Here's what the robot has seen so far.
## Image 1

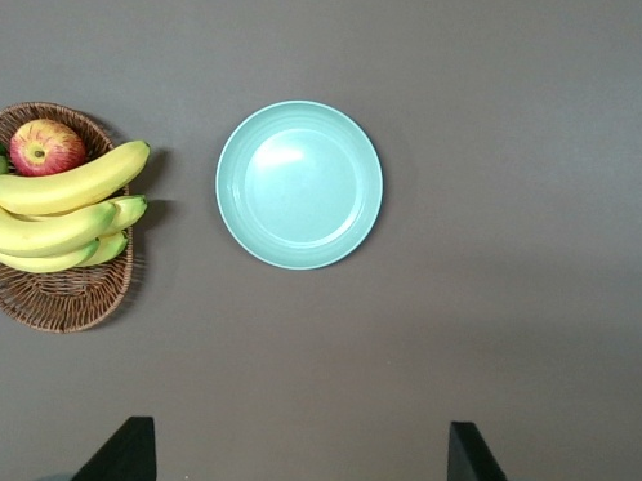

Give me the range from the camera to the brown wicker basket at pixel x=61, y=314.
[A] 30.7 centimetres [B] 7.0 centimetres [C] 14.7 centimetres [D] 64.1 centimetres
D

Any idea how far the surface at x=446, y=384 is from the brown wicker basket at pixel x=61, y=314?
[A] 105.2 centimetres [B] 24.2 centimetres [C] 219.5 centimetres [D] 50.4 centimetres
D

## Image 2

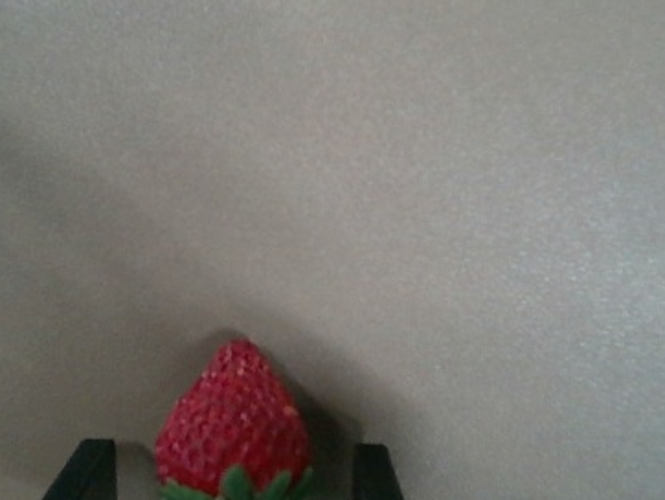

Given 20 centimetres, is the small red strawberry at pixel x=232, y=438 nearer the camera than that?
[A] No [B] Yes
B

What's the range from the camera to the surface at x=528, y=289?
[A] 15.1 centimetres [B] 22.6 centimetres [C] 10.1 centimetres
A

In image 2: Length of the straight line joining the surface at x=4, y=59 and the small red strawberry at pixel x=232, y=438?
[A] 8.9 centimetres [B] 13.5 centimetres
A

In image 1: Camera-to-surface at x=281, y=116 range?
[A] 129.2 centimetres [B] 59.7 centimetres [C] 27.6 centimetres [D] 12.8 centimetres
B

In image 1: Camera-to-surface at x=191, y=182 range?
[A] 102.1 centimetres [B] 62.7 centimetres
B

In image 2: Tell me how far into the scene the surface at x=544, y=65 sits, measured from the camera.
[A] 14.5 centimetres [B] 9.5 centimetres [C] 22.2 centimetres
A

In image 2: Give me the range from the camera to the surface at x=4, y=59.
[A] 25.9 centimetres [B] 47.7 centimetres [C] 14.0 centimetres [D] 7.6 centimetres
C

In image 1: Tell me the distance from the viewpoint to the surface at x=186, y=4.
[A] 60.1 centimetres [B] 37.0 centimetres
A

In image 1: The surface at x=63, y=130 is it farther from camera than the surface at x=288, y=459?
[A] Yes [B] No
B

